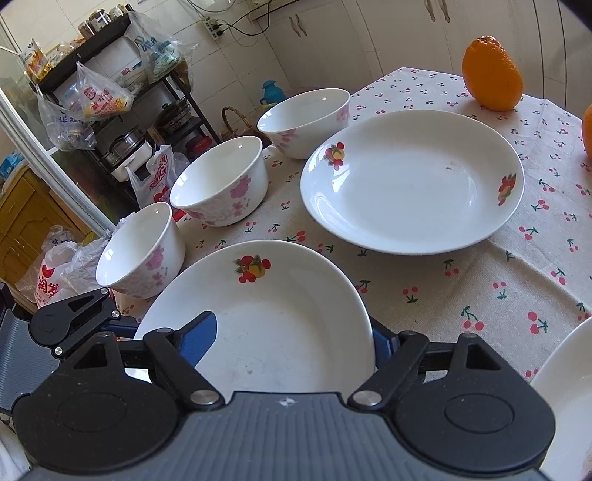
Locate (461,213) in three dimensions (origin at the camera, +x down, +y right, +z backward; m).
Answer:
(-0.031, 0.133, -0.179)

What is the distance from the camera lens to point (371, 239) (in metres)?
0.18

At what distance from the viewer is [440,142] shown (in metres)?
0.22

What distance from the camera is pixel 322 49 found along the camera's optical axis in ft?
3.86

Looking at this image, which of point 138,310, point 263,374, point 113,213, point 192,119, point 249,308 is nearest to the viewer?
point 263,374

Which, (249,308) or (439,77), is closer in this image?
(249,308)

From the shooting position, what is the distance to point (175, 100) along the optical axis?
128.0 cm

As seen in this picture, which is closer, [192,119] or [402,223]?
[402,223]

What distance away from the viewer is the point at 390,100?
0.32 metres

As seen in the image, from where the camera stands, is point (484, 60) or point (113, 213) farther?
point (113, 213)

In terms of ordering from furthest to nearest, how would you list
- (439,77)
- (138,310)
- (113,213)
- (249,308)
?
1. (113,213)
2. (439,77)
3. (138,310)
4. (249,308)

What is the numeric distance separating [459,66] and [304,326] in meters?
1.09

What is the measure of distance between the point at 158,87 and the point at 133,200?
717 millimetres

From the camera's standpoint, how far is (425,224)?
0.19 m

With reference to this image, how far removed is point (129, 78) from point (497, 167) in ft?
4.91

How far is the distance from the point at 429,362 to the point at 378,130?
0.777ft

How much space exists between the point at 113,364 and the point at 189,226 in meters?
0.28

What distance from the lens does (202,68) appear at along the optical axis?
1.36 metres

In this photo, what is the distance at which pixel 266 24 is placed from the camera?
1269 mm

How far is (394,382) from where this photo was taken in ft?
0.20

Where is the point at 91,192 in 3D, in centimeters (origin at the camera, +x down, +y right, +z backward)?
(-30.5, -97.0, -108.7)

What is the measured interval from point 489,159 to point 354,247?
0.466 ft

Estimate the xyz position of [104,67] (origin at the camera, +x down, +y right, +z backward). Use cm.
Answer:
(-105.8, -103.9, -103.0)
